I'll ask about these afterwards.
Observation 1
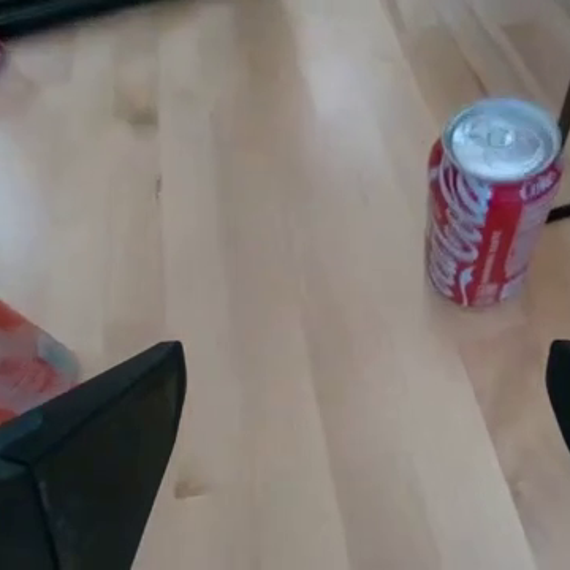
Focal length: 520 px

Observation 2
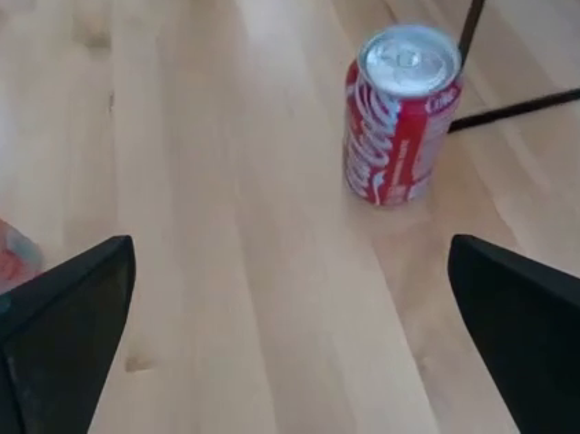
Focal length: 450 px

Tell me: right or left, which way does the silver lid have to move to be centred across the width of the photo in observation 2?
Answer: left
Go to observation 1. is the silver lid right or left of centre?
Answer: right
